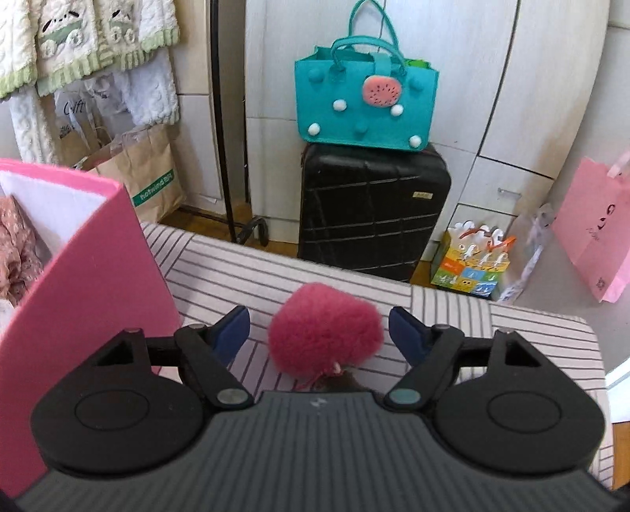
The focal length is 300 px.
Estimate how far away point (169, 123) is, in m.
0.901
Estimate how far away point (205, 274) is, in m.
0.209
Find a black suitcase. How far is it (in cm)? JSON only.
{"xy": [370, 213], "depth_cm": 69.3}
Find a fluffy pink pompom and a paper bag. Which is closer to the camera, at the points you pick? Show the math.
Fluffy pink pompom: pixel (325, 328), depth ≈ 14.8 cm
Paper bag: pixel (138, 173), depth ≈ 78.5 cm
Depths: 14.8 < 78.5
Closer to the camera: fluffy pink pompom
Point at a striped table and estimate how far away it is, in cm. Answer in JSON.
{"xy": [548, 332], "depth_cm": 19.3}
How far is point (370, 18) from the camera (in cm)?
56.1
